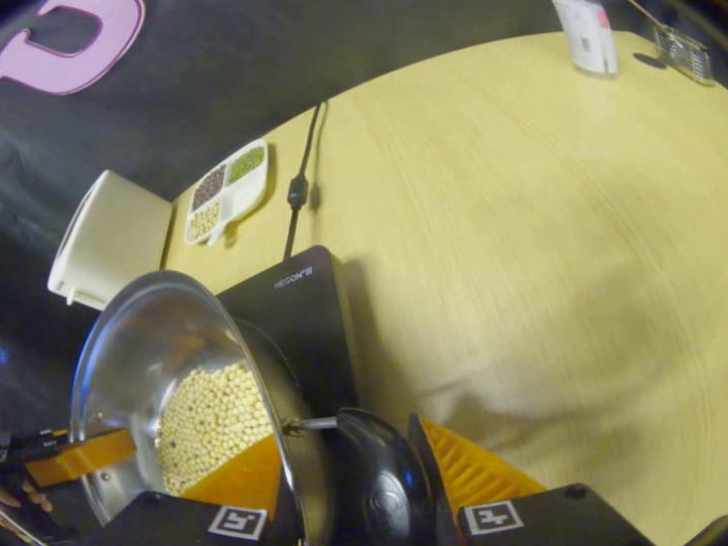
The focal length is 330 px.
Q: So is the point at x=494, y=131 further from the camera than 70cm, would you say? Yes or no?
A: no
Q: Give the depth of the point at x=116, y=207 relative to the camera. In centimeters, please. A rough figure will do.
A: 38
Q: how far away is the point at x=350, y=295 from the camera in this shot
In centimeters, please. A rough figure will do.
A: 26
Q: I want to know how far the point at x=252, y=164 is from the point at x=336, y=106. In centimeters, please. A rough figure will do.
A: 16
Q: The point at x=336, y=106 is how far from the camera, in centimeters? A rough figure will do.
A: 42
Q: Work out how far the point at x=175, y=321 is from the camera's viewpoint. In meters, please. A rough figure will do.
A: 0.23
